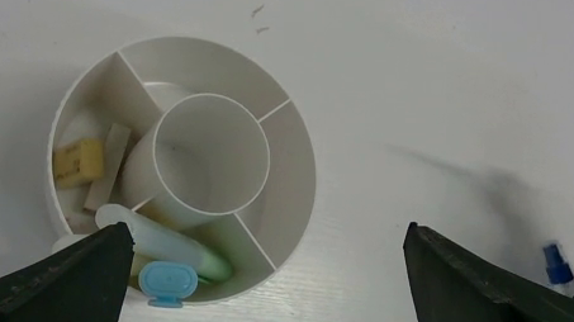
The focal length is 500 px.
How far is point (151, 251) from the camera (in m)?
0.239
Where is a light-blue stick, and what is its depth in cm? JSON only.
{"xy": [164, 276], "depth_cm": 20.3}
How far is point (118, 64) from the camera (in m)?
0.258
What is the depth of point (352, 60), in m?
0.458
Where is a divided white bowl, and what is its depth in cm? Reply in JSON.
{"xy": [195, 45], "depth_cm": 28.8}
